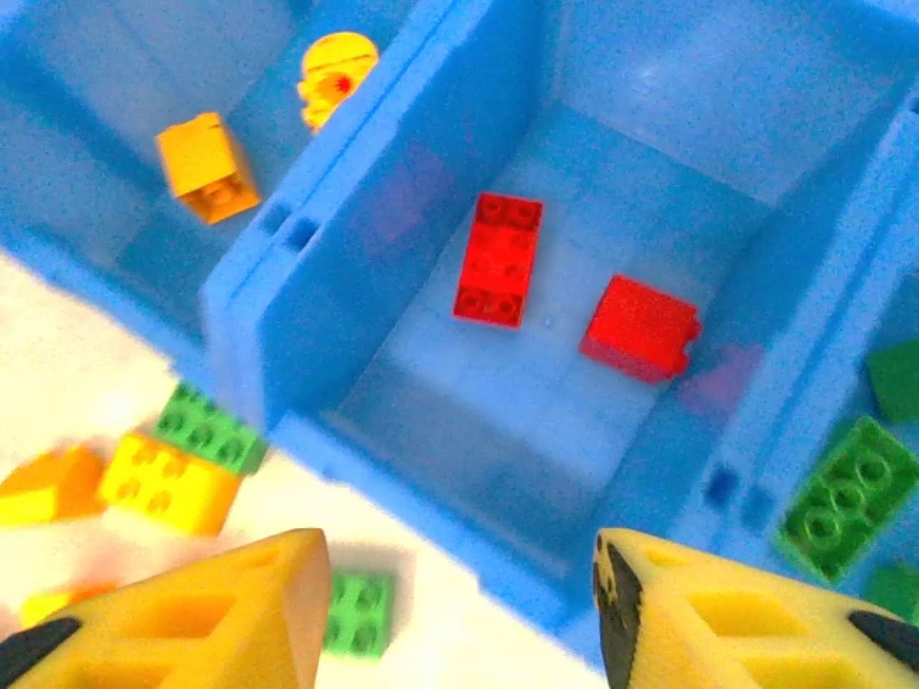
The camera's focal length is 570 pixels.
**Question:** If I flick the green brick seen at (863, 481) sideways toward whichever left-or-right border of the image is farthest, does it go left or right?
**Answer:** left

**Question:** Rotating the picture 90 degrees counterclockwise, which would sit farther right, the green brick seen at (863, 481) or the small red lego seen at (639, 330)?
**Answer:** the green brick

**Question:** Would turning the camera to the left make the green brick seen at (863, 481) drift toward the edge of the frame?
**Answer:** yes

**Question:** To close up the packing gap between the gripper and the small red lego seen at (639, 330), which direction should the small red lego seen at (639, 330) be pushed, as seen from the camera, left or right?
**Answer:** left

**Question:** Using clock directions with 12 straight ahead, is the small red lego seen at (639, 330) nearer 3 o'clock or 9 o'clock for someone in front of the camera facing it?
**Answer:** 9 o'clock

